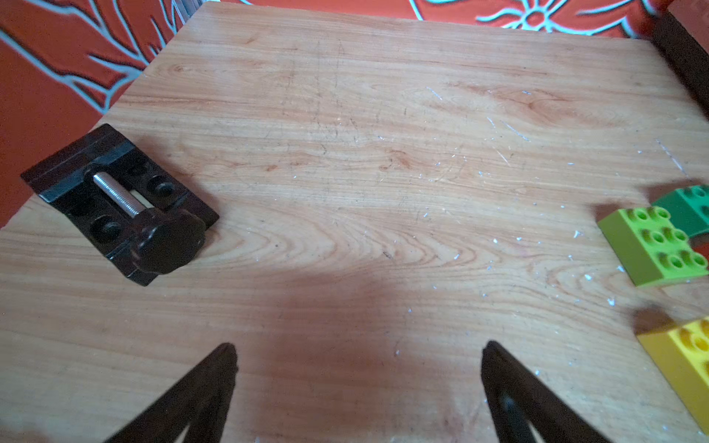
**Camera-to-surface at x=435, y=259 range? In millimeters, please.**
About 176 mm

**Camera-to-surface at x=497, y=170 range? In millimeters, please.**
About 215 mm

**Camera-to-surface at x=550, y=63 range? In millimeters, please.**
About 300 mm

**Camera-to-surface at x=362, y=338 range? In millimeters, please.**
About 151 mm

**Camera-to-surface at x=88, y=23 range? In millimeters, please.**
About 248 mm

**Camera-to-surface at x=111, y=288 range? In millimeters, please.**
About 164 mm

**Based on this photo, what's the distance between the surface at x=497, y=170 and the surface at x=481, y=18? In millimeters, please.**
About 259 mm

